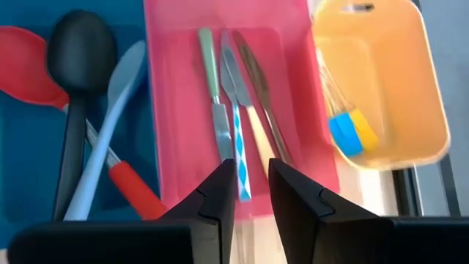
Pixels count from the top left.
[INFO] lateral correction for the glossy pink tray at pixel (x=170, y=110): Left.
[INFO] fingers-to-teal tray at pixel (x=30, y=176) vertical offset, gripper frame: 86 mm down.
[INFO] left or right from the jaws to the teal tray at pixel (x=30, y=176): Left.
[INFO] the glossy pink tray at pixel (x=170, y=110) z-depth: 303 mm.
